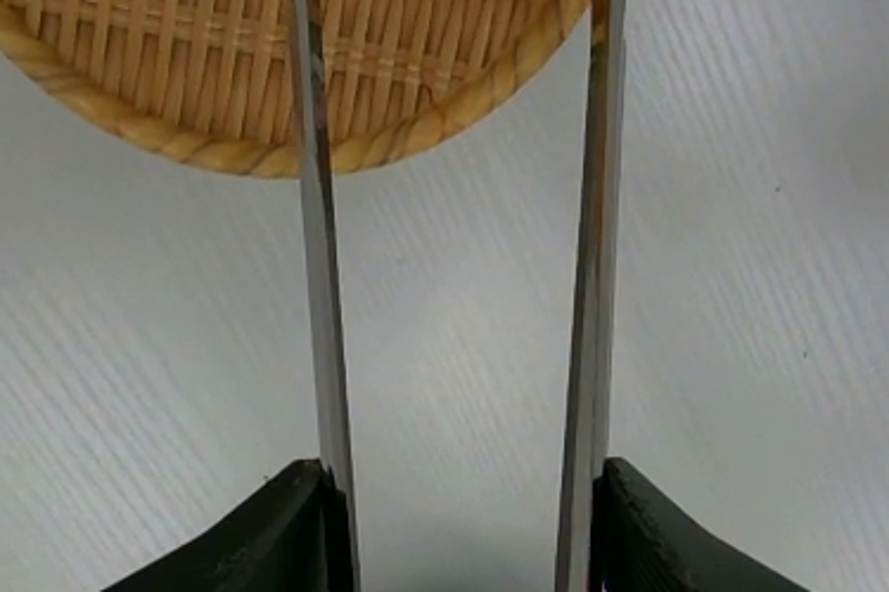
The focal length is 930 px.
If the gripper is at the image centre, which way, right or left, must it move in the image to get away from the woven plate near [110, 31]?
=> right
Does the woven plate near [110, 31] come after or before the image centre in a right-to-left scan?
=> after
